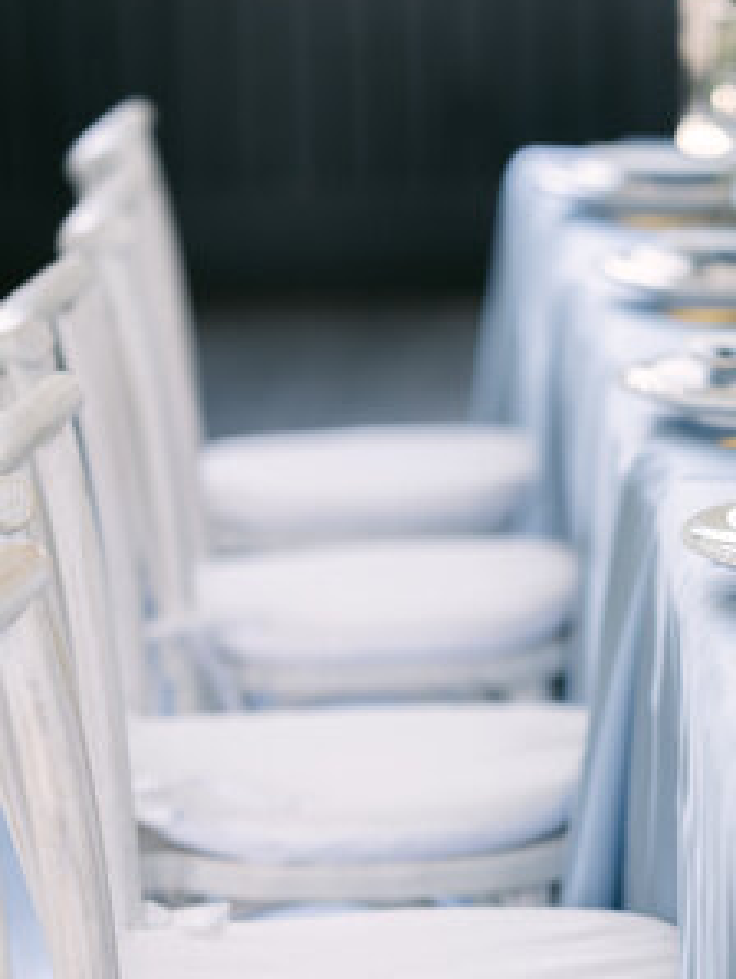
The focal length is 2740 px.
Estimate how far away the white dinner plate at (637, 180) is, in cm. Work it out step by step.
Endpoints: (537, 181), (735, 178)
Actual size ≈ 35.5 cm
Size in pixels = √((735 − 537)² + (181 − 178)²) = 198 px
Depth = focal length × actual size ÷ size in pixels = 2740 × 35.5 ÷ 198 = 491.3 cm
